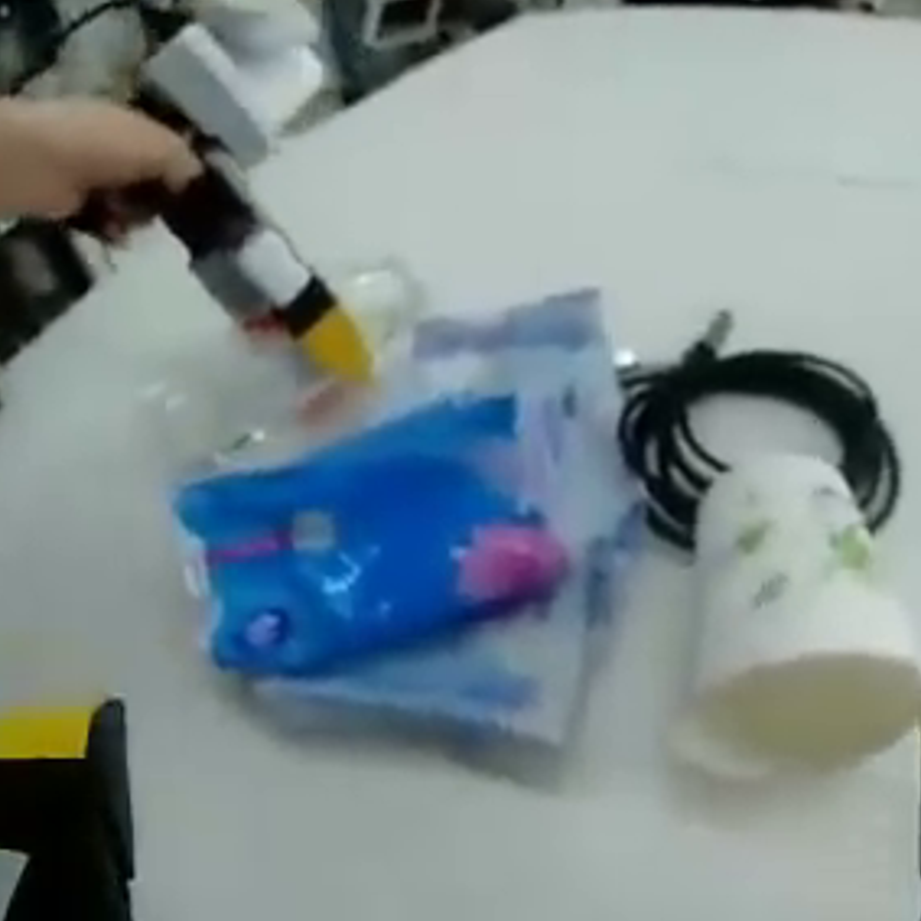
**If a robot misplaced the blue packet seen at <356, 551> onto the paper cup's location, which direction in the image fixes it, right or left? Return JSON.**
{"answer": "left"}

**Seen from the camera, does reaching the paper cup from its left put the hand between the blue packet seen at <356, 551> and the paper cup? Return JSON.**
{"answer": "yes"}

